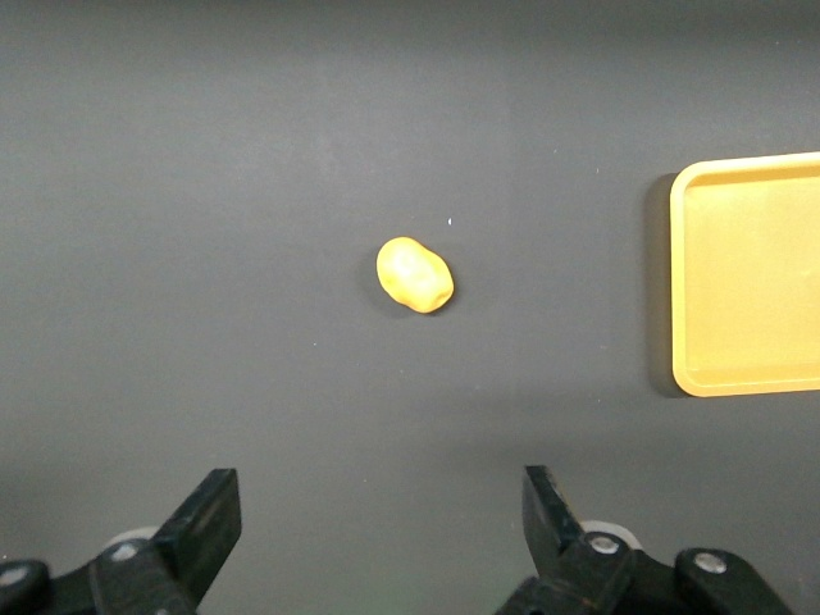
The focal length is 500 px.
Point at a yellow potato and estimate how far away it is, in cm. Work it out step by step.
Pixel: (414, 274)
Opposite edges: (379, 253), (449, 299)
Size in pixels = √((449 − 379)² + (299 − 253)²) = 84 px
Real size ≈ 9.2 cm
Distance from the camera = focal length × real size ÷ size in pixels = 500 × 9.2 ÷ 84 = 54.8 cm
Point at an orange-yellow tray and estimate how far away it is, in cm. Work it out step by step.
Pixel: (745, 214)
Opposite edges: (745, 159), (745, 392)
Size in pixels = 392 − 159 = 233 px
Real size ≈ 25.9 cm
Distance from the camera = focal length × real size ÷ size in pixels = 500 × 25.9 ÷ 233 = 55.6 cm
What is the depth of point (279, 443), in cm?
62.0
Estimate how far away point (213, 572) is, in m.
0.130
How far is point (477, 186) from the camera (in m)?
0.574
